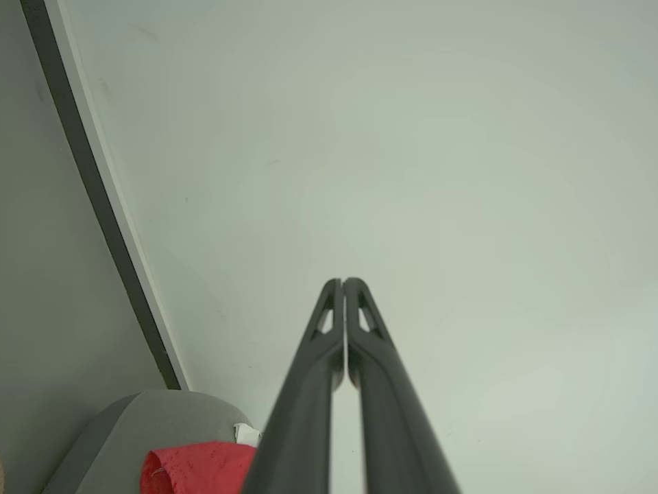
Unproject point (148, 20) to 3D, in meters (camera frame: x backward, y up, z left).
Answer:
(-0.528, 0.353, 0.281)

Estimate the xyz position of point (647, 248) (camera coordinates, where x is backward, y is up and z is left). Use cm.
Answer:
(-66.2, -0.1, -66.4)

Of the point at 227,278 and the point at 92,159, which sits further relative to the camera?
the point at 227,278

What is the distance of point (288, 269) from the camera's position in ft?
2.417

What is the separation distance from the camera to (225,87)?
0.570m

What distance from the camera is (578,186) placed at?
61.5 centimetres

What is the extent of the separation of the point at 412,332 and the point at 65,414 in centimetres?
73.2

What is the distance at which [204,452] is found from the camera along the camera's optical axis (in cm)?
55.5

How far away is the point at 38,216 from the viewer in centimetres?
55.8

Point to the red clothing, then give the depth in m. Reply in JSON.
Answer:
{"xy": [199, 468], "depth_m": 0.521}

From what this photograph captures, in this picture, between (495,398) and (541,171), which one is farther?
(495,398)

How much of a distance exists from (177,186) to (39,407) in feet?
1.483

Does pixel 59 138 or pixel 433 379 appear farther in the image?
pixel 433 379

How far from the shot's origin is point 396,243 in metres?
0.697

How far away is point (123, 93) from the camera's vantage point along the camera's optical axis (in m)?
0.581

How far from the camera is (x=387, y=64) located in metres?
0.542

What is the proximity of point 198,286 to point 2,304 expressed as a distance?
34.1 cm

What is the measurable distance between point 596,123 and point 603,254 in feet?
0.925
